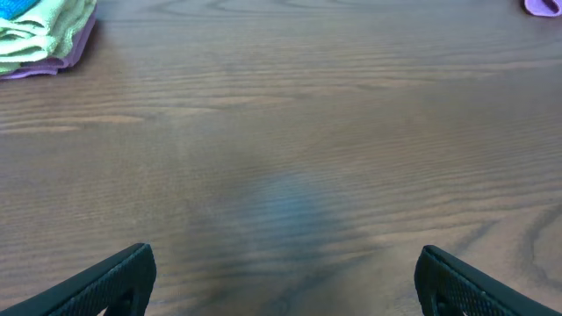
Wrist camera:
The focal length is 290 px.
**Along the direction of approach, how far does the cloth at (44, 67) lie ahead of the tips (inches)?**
10 in

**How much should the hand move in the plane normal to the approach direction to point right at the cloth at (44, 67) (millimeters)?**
263 mm to the left, then 26 mm up

